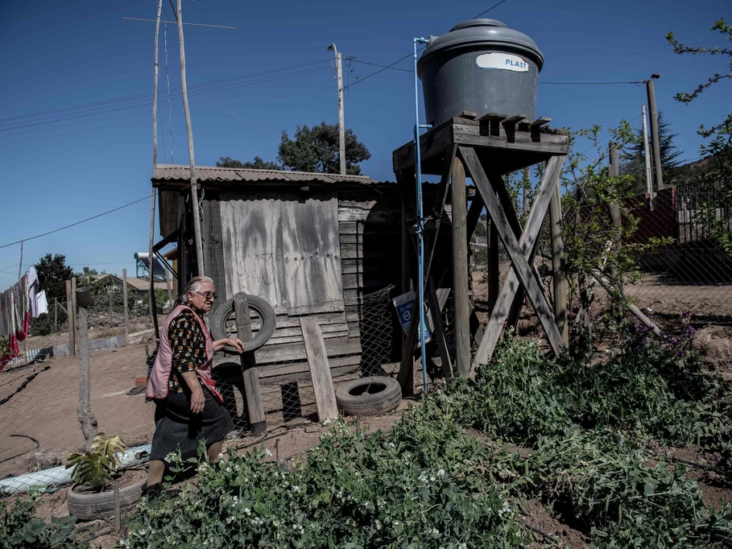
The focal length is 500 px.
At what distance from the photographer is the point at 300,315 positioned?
21.5 feet

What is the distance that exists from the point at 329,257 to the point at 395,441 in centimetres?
364

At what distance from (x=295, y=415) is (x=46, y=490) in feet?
8.96

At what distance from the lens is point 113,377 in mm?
11080

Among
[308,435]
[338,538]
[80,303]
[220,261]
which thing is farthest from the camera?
[220,261]

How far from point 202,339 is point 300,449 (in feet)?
4.57

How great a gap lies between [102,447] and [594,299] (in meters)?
6.38

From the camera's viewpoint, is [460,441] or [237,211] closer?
[460,441]

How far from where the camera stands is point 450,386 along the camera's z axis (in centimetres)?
474

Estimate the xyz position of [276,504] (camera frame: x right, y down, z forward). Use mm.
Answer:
(-477, 1230, 2693)

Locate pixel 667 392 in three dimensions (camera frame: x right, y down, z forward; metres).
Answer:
(2.47, 0.96, 4.01)

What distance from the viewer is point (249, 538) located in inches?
99.6

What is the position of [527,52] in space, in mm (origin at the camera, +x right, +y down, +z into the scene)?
(1622, -2233, 4980)

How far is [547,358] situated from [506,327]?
2.18 feet

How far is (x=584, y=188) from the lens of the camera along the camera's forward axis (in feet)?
19.7

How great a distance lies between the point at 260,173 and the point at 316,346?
2458mm

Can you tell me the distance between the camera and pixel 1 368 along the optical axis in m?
12.3

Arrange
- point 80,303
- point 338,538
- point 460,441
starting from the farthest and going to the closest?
point 80,303
point 460,441
point 338,538

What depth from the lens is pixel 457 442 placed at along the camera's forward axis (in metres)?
3.39

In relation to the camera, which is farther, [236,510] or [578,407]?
[578,407]

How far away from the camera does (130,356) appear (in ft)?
43.5

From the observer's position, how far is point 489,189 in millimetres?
5058

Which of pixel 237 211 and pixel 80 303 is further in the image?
pixel 237 211
